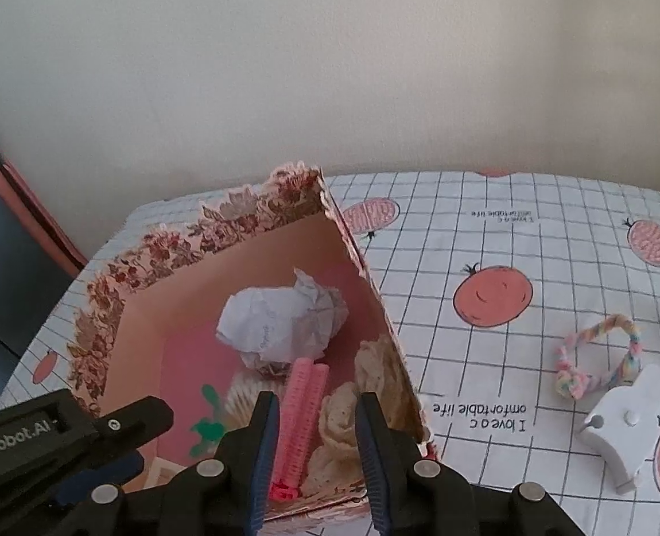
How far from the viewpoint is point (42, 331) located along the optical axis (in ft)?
1.652

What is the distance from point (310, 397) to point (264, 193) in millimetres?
164

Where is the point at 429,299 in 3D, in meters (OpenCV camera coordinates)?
(0.085, 0.025, 0.293)

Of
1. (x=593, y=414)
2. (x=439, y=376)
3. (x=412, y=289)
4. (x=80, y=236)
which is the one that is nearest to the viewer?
(x=593, y=414)

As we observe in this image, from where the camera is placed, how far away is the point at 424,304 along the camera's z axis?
0.955 ft

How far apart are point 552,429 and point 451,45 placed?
413 millimetres

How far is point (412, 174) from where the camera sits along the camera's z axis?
0.436m

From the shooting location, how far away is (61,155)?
810 mm

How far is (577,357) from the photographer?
0.689ft

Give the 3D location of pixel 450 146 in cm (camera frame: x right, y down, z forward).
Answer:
(16.8, -17.1, 45.5)

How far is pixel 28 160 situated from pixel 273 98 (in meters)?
1.081

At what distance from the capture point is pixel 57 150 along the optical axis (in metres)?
0.801

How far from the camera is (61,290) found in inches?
47.81

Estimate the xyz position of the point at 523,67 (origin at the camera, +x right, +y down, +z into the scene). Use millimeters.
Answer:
(235, -250, 334)

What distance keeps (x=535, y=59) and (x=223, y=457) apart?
0.476 meters

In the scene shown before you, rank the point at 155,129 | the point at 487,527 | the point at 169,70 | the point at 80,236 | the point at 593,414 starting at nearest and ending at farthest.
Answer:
the point at 487,527 < the point at 593,414 < the point at 169,70 < the point at 155,129 < the point at 80,236

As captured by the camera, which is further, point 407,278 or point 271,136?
point 271,136

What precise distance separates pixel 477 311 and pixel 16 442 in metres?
0.293

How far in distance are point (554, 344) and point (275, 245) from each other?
24.6cm

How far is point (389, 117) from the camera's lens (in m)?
0.460

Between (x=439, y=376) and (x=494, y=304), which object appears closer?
(x=439, y=376)

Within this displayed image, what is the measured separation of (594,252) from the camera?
267 mm

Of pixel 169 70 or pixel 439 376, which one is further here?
pixel 169 70
